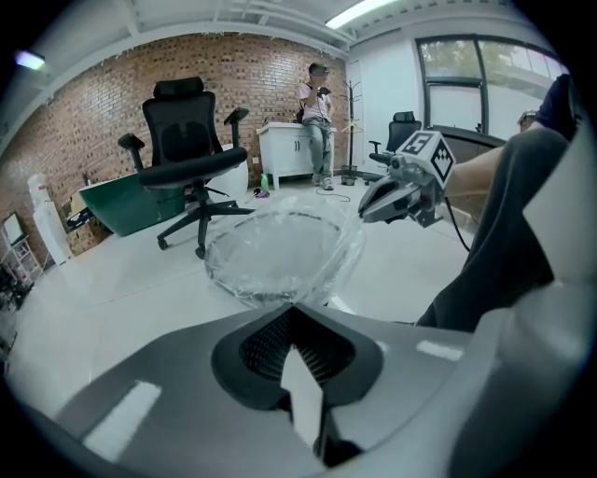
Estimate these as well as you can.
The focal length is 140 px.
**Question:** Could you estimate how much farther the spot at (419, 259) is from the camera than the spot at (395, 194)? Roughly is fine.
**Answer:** 0.3 m

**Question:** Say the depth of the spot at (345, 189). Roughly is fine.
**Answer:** 1.6 m

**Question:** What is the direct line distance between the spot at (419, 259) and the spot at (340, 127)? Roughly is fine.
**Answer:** 2.8 m

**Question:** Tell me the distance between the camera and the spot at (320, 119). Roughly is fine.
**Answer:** 1.4 m

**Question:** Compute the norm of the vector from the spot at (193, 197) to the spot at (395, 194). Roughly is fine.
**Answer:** 2.1 m

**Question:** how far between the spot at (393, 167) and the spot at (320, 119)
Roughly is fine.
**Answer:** 1.7 m

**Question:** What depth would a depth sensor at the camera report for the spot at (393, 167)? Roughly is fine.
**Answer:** 0.2 m

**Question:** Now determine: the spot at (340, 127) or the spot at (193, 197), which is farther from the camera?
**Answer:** The spot at (340, 127)

